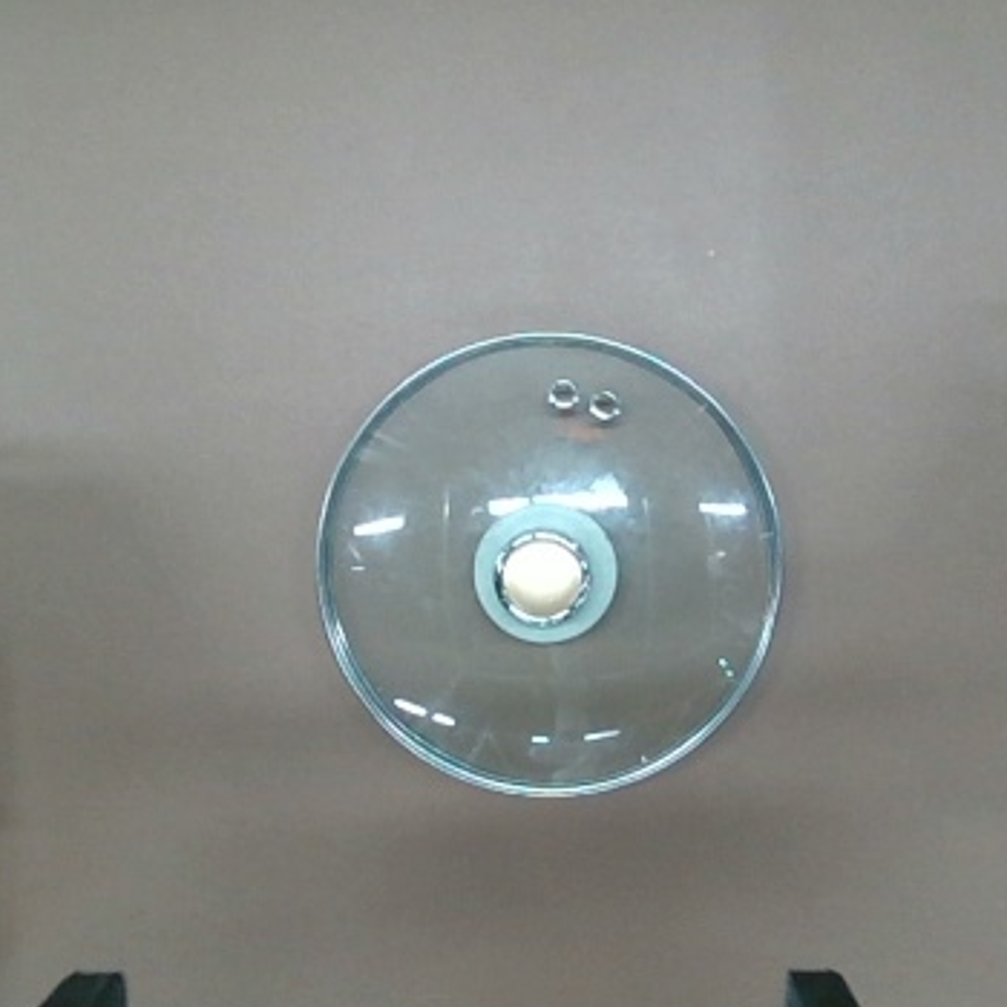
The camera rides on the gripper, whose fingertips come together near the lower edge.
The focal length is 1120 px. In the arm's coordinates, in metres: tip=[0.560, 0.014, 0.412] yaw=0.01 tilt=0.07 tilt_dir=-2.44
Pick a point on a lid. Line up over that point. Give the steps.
Lid: at (550, 556)
Where the gripper would land: (553, 604)
Gap right in the picture ≈ -0.001 m
Gap up in the picture ≈ 0.022 m
Picture right, in the arm's axes = (cos(yaw), sin(yaw)) = (cos(0.01), sin(0.01)) = (1.000, 0.010)
Picture up, in the arm's axes = (-sin(yaw), cos(yaw)) = (-0.010, 1.000)
Move = gap right × picture right + gap up × picture up = -0.001 × (1.000, 0.010) + 0.022 × (-0.010, 1.000) = (-0.001, 0.022) m
Target = tip + move = (0.560, 0.014) + (-0.001, 0.022) = (0.559, 0.036) m
Distance to move = √((-0.001)² + 0.022²) = 0.022 m
Lined up before the move (within 0.02 m)? 0.022 ≥ 0.02, so no
